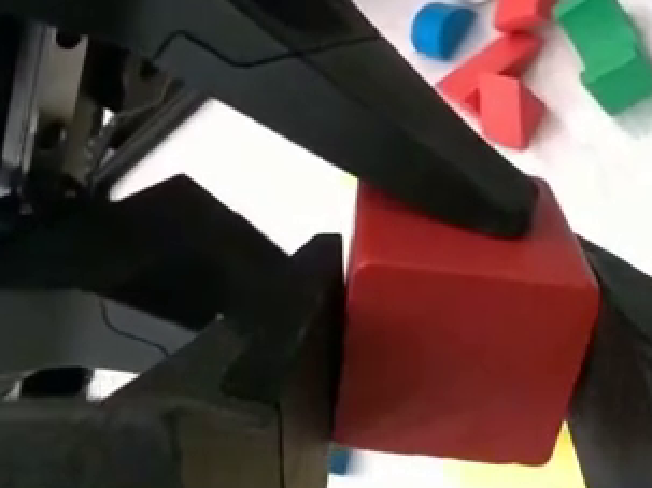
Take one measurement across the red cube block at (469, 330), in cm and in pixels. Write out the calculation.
True size ≈ 3.0 cm
Edges: (459, 458), (477, 235)
Size in the image = √((477 − 459)² + (458 − 235)²) = 224 px
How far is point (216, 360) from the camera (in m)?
0.068
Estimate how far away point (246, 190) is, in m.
0.550
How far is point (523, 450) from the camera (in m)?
0.091
